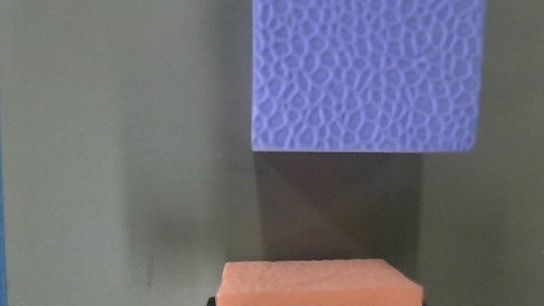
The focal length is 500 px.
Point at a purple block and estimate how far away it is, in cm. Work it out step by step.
Position in the image: (367, 35)
Edge pixels: (253, 50), (481, 51)
Size in pixels = √((481 − 253)² + (51 − 50)²) = 228 px
Physical size ≈ 5.7 cm
Depth = focal length × physical size / size in pixels = 500 × 5.7 / 228 = 12.5 cm
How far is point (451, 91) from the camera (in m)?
0.126
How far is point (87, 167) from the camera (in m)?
0.182
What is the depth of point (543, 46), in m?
0.189
